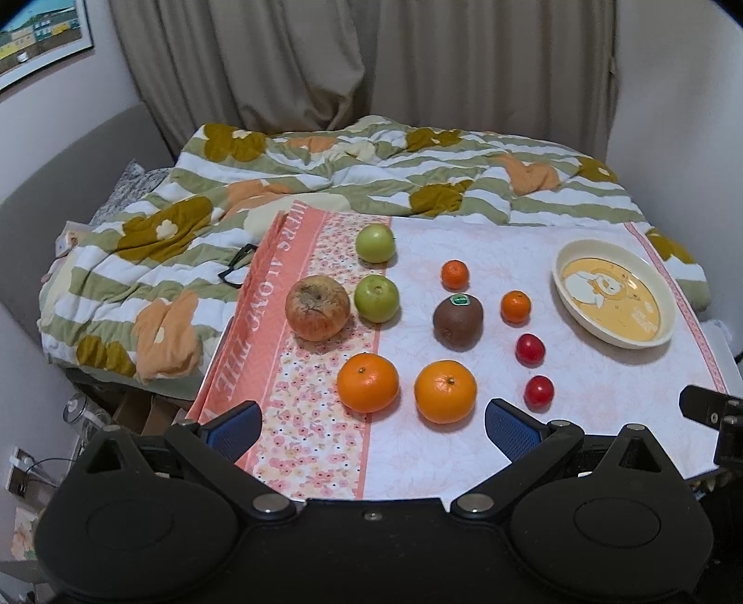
**Question:** I'd like to know the width of the kiwi. Reply in plain English.
**Answer:** The real-world width of the kiwi is close to 0.054 metres.

**Question:** how far is the cream plate near (612, 290) from the kiwi near (458, 317) in real life
Reply in plain English.
**Answer:** distance from the kiwi near (458, 317) to the cream plate near (612, 290) is roughly 0.257 metres

**Question:** Quick one: depth of the kiwi? Reply in plain English.
**Answer:** In this image, the depth of the kiwi is roughly 0.359 metres.

